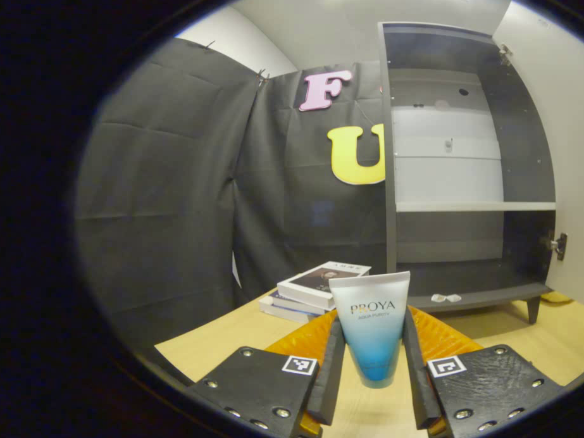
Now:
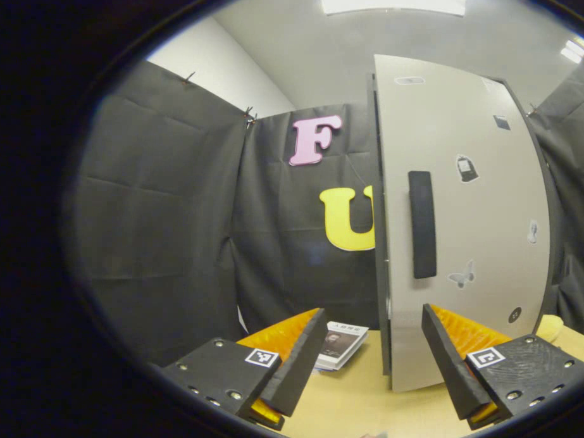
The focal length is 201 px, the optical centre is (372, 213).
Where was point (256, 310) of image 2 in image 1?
[251, 255]
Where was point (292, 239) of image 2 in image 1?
[296, 176]
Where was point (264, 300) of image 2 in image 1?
[261, 244]
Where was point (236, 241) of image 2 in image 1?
[239, 182]
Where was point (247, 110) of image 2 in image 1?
[260, 72]
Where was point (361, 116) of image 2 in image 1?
[370, 71]
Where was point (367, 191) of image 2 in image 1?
[376, 129]
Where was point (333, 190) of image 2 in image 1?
[341, 129]
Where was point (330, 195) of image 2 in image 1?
[338, 133]
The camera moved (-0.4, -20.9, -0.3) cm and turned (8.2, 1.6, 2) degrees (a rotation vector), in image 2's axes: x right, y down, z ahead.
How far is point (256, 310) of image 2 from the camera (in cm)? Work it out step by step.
Same point in image 1: (251, 255)
Lens distortion: too large to triangulate
Depth by eye ~ 88.1 cm
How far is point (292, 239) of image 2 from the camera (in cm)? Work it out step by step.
Same point in image 1: (296, 176)
Lens distortion: too large to triangulate
Depth by eye ~ 96.0 cm
